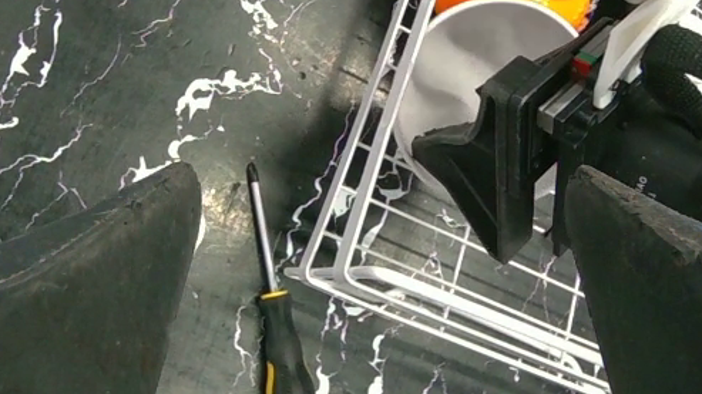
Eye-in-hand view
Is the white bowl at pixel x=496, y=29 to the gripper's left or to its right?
Right, as far as I can tell.

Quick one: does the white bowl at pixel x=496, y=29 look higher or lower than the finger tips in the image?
In the image, the white bowl at pixel x=496, y=29 appears higher than the finger tips.

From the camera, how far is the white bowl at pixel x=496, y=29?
Roughly 34.0 cm from the viewpoint.

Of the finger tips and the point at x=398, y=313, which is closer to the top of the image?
The finger tips are nearer the top of the image than the point at x=398, y=313.

